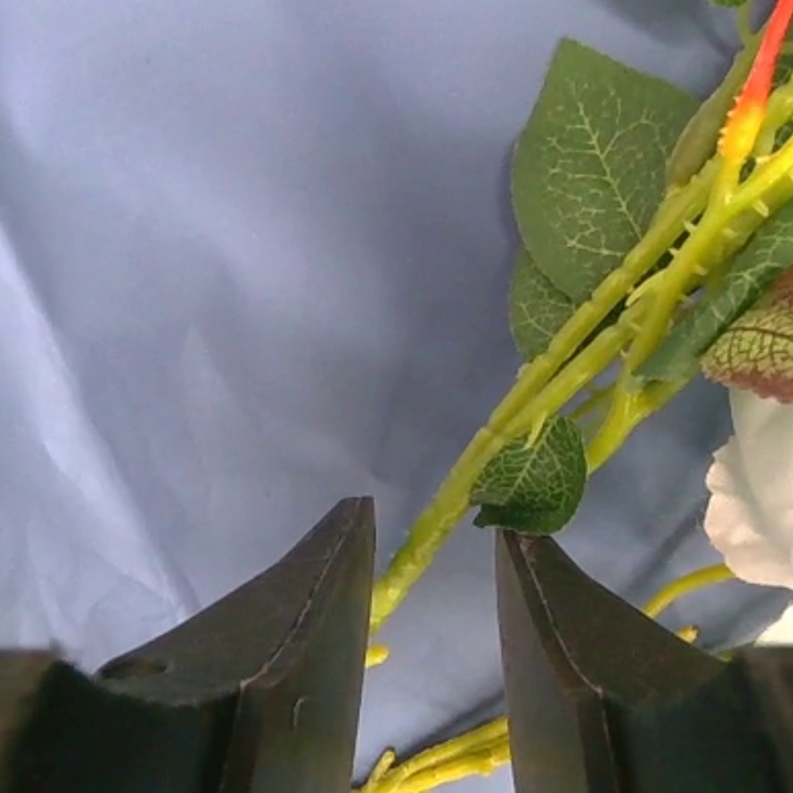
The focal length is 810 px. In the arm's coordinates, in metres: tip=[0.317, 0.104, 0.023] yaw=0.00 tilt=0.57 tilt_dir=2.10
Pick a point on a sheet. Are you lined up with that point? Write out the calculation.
Sheet: pixel (148, 220)
Spot straight below the gripper: (431, 531)
Error right in the picture ≈ -0.058 m
Error up in the picture ≈ 0.053 m
Picture right, in the arm's axes = (cos(yaw), sin(yaw)) = (cos(0.00), sin(0.00)) = (1.000, 0.000)
Picture up, in the arm's axes = (-sin(yaw), cos(yaw)) = (0.000, 1.000)
Move = error right · picture right + error up · picture up = -0.058 · (1.000, 0.000) + 0.053 · (0.000, 1.000) = (-0.058, 0.053) m
Target = tip + move = (0.317, 0.104) + (-0.058, 0.053) = (0.259, 0.157) m
Length of the move = √((-0.058)² + 0.053²) = 0.079 m
Lined up (within 0.02 m)? 0.079 ≥ 0.02, so no
